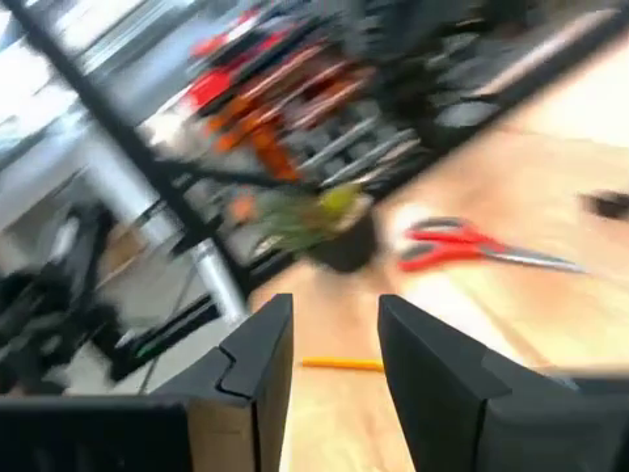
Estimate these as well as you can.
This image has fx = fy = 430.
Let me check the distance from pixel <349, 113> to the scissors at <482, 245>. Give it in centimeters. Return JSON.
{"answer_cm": 191.9}
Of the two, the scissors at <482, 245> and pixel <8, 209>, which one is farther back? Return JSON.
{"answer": "pixel <8, 209>"}
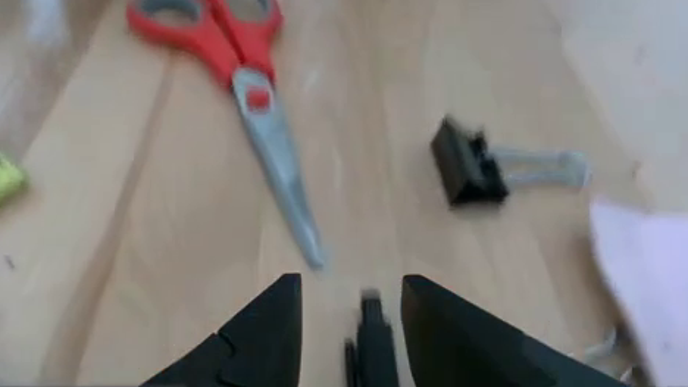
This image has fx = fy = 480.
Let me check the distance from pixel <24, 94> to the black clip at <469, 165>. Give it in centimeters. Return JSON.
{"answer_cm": 18.8}
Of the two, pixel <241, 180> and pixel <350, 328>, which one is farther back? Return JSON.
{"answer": "pixel <241, 180>"}
